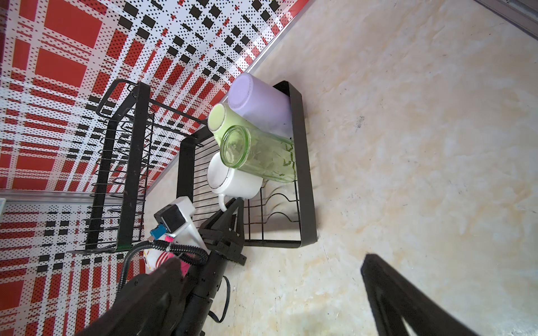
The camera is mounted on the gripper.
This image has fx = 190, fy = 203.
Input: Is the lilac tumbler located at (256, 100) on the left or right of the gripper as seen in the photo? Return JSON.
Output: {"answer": "left"}
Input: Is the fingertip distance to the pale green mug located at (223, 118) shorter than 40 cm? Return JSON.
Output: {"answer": true}
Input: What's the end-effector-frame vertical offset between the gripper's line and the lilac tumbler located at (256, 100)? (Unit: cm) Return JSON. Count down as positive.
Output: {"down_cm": -3.9}
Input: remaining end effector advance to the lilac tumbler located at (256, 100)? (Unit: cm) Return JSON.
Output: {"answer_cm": 25.3}
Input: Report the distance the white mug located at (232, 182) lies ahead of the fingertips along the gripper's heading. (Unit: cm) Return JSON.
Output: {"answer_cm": 23.8}
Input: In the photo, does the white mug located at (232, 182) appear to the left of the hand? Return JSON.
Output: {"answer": true}
